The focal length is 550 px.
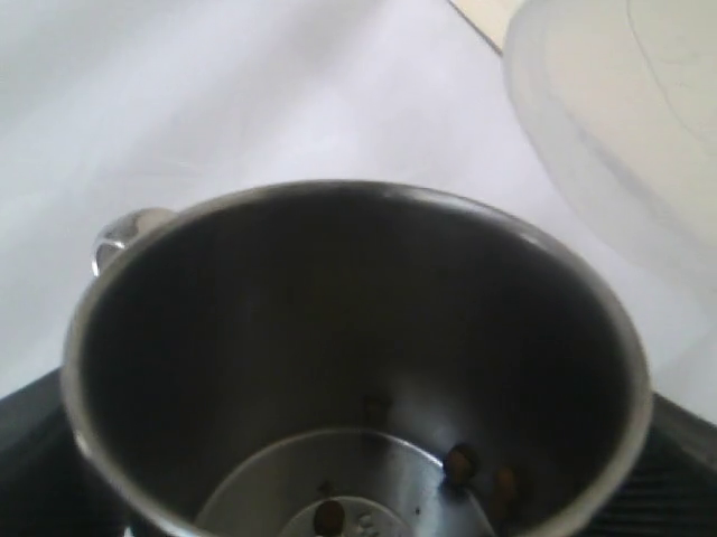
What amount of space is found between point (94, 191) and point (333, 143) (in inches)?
6.76

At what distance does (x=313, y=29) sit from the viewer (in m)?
0.430

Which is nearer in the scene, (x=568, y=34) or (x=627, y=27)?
(x=627, y=27)

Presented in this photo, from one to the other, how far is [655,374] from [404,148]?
22.6 centimetres

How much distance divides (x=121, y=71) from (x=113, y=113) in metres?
0.035

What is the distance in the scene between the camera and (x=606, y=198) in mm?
394

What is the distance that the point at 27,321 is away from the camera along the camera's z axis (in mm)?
364

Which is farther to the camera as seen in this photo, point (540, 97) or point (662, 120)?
point (540, 97)

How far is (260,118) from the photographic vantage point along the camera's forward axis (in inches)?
16.14

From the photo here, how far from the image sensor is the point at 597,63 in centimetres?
36.1

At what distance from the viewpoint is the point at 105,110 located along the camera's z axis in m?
0.408

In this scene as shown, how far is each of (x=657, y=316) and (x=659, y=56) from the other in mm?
166

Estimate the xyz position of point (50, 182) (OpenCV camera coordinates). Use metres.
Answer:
(-0.214, -0.042, 0.391)

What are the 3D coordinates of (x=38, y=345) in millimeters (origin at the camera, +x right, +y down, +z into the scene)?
(-205, 66, 360)

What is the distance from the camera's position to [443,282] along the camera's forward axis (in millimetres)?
111

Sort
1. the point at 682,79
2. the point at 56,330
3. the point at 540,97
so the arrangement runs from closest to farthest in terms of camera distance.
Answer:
the point at 682,79
the point at 56,330
the point at 540,97

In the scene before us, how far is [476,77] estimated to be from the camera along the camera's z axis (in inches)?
16.51
